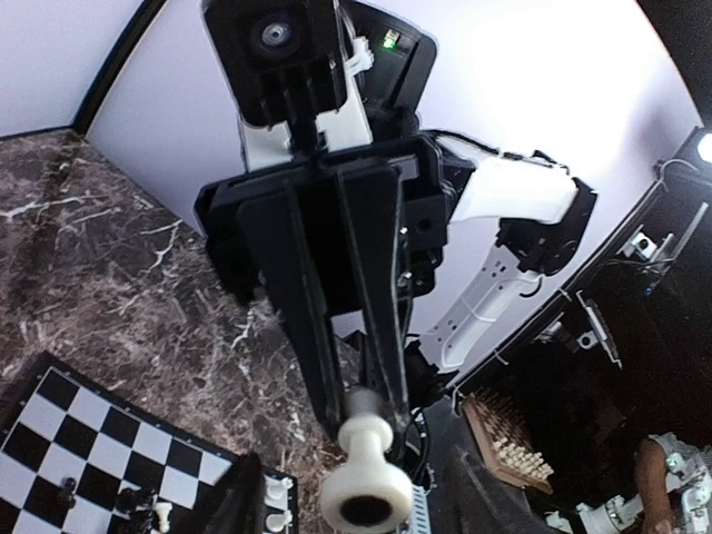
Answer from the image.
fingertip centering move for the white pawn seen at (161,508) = left: 14.4 centimetres, then down: 17.4 centimetres
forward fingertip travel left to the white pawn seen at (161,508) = 7.1 centimetres
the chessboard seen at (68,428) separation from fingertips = 27.1 centimetres
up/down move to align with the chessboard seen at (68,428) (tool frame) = down: 12.2 centimetres
